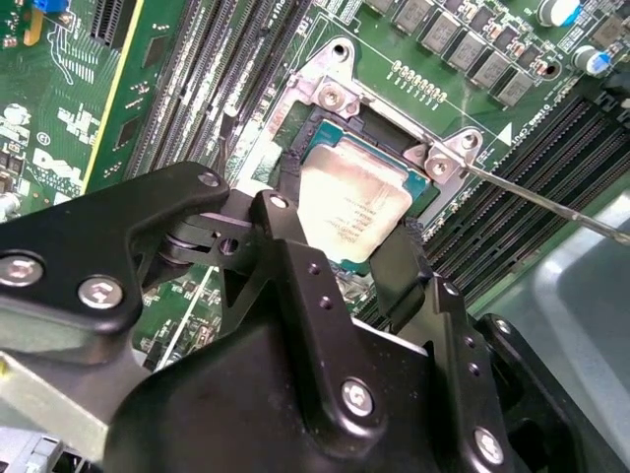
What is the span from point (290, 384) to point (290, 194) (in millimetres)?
65

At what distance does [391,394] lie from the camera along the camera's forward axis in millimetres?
75

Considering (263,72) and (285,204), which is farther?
(263,72)

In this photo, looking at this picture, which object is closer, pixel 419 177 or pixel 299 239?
pixel 299 239

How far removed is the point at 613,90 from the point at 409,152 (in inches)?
2.46

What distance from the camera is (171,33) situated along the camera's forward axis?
0.122 metres

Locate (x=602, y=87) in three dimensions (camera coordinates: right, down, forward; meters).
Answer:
(0.088, -0.045, 0.118)

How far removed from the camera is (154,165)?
0.151m

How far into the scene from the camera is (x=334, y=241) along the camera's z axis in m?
0.154

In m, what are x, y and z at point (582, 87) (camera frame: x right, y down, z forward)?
(0.088, -0.048, 0.126)

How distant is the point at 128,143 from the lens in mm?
137

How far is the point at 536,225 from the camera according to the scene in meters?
0.156

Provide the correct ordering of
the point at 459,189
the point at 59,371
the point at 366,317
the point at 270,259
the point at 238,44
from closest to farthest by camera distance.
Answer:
the point at 59,371
the point at 270,259
the point at 238,44
the point at 459,189
the point at 366,317

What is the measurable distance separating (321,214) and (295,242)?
62mm

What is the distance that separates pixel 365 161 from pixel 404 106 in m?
0.023

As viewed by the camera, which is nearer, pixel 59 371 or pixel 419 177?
pixel 59 371

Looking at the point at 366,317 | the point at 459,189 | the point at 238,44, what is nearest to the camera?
the point at 238,44

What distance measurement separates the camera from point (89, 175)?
123mm

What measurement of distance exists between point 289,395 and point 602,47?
0.455ft

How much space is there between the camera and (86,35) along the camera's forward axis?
0.131 m

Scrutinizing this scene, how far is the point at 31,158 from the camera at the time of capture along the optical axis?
158 mm

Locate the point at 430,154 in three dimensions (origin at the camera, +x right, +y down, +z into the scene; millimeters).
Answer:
(42, -29, 140)

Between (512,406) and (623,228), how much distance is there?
0.319 ft
